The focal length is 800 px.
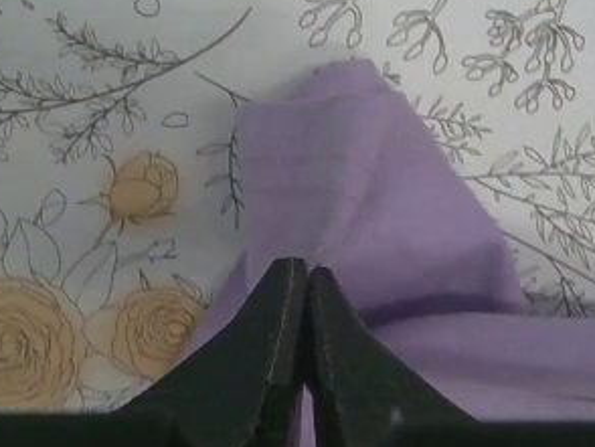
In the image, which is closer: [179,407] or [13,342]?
[179,407]

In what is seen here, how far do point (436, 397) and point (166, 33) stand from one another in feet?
0.484

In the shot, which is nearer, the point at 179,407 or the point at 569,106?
the point at 179,407

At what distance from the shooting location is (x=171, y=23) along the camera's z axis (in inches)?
8.05

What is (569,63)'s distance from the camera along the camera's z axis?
0.208 meters

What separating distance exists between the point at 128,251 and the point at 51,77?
50 mm

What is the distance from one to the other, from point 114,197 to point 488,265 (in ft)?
0.334

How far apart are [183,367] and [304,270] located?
0.160ft

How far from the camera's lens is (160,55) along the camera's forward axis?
8.10 inches

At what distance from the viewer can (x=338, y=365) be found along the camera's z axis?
95 millimetres

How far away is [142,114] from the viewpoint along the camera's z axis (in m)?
0.208

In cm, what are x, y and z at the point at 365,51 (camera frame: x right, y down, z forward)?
(1.8, -4.5, 20.6)

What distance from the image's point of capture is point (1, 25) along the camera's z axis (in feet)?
0.669

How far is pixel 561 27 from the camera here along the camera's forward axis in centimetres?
20.6

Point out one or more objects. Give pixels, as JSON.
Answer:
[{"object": "lavender t-shirt", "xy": [367, 170]}]

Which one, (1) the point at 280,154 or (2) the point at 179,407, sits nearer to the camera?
(2) the point at 179,407

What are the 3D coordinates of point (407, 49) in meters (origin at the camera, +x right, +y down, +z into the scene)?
(0.029, -0.046, 0.207)

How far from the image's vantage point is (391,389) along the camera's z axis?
8.7 centimetres
